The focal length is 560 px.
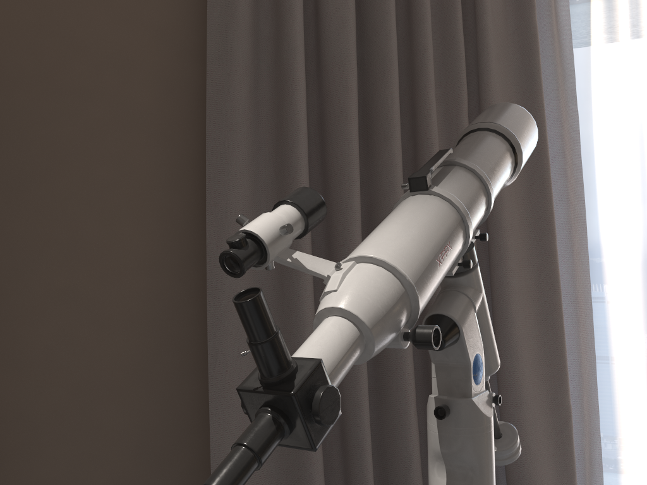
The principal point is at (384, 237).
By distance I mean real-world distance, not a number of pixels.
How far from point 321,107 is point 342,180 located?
0.68 feet

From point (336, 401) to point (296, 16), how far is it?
1.10 m

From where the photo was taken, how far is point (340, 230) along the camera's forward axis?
1297 mm

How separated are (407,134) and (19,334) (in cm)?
100

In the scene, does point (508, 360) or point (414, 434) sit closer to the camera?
point (414, 434)

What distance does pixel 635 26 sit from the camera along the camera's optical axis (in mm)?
1842

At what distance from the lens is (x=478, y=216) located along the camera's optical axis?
0.72 m

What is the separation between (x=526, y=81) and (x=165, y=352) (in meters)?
1.16

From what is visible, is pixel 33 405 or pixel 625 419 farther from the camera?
pixel 625 419

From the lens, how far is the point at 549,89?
1.59 metres

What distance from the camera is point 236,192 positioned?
1.27m

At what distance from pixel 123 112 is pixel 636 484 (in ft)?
5.64

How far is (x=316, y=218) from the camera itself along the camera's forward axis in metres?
0.59

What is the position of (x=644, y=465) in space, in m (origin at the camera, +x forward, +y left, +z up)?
(1.75, -0.82, -0.72)

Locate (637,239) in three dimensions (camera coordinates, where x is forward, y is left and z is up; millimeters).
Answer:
(1801, -820, -9)

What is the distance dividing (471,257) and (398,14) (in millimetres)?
990

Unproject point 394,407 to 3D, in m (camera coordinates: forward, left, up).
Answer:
(1.28, -0.02, -0.39)

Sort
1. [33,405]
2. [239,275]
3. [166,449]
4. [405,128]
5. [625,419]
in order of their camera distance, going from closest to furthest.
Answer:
[239,275] → [33,405] → [166,449] → [405,128] → [625,419]

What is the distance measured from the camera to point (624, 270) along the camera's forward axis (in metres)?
1.68

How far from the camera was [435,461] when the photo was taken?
0.73m

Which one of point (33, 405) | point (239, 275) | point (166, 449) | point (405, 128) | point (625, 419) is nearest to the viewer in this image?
point (239, 275)

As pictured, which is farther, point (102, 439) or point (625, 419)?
point (625, 419)

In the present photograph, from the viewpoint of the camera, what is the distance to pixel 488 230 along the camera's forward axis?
143 centimetres
